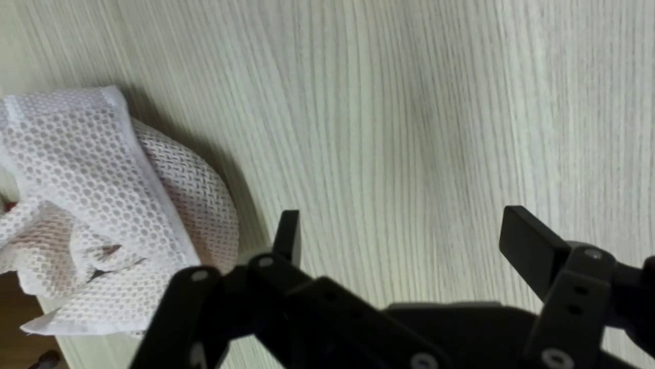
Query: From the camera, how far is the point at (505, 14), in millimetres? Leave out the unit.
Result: 202
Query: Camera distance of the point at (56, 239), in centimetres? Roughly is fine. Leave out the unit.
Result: 25
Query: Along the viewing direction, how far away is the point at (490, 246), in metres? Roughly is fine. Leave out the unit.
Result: 0.24
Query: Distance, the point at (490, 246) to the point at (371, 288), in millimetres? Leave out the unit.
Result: 83
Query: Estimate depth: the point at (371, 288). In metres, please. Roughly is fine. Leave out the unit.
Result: 0.26
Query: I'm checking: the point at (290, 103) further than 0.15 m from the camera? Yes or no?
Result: yes
